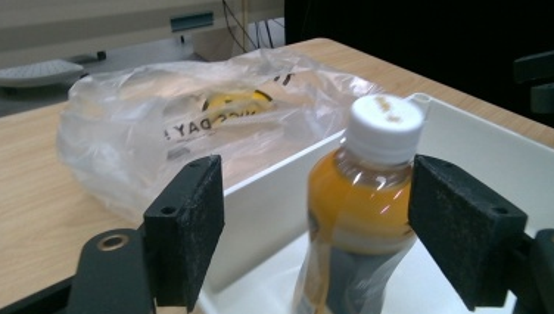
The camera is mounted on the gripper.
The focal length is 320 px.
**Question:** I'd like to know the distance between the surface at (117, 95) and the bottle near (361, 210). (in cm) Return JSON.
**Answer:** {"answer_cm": 28.5}

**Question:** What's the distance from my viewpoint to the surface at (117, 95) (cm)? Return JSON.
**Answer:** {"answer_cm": 32.1}

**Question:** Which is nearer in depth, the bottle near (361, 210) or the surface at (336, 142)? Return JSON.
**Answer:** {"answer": "bottle near (361, 210)"}

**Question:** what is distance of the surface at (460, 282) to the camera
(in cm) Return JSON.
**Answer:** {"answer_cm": 7.5}

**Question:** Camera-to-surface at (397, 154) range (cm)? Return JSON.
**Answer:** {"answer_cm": 12.4}

